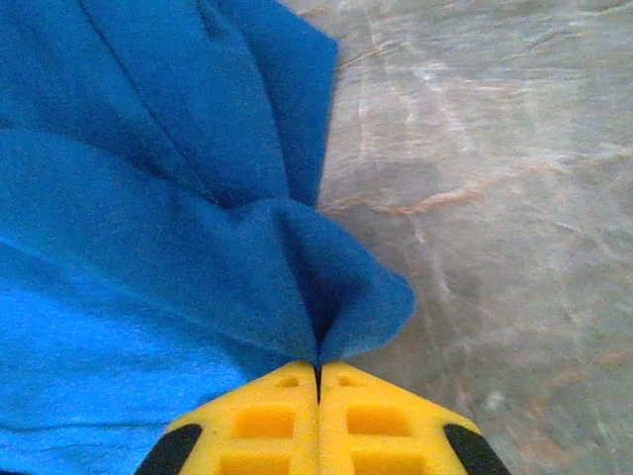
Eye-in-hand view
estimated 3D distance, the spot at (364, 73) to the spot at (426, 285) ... 5.6 centimeters
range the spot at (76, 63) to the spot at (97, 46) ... 0.8 centimeters
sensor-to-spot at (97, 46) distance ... 10.4 centimeters
